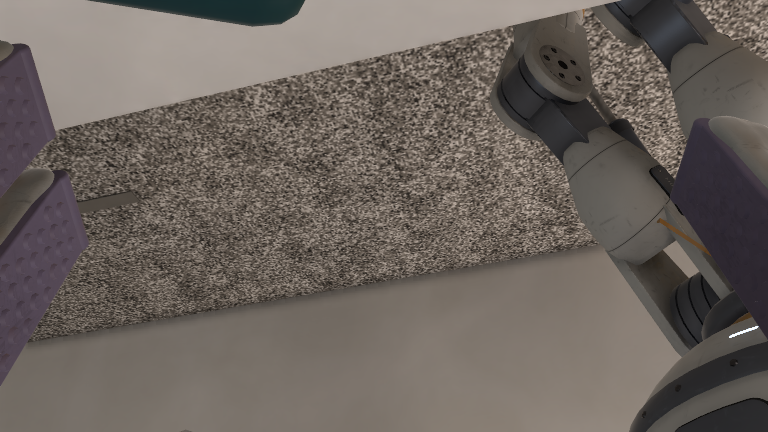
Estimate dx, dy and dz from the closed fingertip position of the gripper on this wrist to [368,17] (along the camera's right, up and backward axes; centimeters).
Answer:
(-0.6, 8.4, -19.4)

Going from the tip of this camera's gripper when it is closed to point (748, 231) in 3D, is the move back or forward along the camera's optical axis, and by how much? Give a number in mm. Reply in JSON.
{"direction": "back", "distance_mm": 23}

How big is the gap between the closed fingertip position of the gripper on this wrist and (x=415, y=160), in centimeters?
139.3

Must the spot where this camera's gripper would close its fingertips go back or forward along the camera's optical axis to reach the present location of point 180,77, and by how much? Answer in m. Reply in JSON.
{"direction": "forward", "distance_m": 0.218}

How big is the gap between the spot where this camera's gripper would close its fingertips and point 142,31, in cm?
23.9

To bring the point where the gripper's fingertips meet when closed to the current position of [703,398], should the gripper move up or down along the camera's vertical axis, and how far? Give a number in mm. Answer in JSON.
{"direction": "down", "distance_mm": 154}

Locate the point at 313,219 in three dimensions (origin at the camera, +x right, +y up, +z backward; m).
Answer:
(-0.175, -0.009, -1.677)

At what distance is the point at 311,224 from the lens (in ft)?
5.554

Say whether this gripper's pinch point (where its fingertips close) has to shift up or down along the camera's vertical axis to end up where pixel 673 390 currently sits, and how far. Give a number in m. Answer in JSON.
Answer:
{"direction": "down", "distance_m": 0.156}

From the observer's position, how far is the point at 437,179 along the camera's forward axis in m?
1.575

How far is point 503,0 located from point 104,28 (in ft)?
0.629

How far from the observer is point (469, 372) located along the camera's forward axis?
5.578ft

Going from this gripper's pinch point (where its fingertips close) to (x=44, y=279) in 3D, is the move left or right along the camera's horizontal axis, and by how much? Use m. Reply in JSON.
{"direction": "left", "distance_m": 0.060}

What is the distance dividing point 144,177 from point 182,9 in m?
1.479

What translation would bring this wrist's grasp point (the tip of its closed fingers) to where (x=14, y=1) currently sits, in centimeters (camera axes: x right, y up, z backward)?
(-16.8, 8.7, -17.8)

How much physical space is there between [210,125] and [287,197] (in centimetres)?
27.9

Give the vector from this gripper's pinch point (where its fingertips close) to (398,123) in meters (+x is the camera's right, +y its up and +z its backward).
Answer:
(0.032, 0.183, -1.291)

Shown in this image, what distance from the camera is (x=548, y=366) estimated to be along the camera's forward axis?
5.442 feet

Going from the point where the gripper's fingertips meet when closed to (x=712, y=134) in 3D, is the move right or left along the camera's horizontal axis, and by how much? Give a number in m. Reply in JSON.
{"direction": "right", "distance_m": 0.061}

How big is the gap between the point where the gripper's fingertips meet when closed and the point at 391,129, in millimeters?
1316
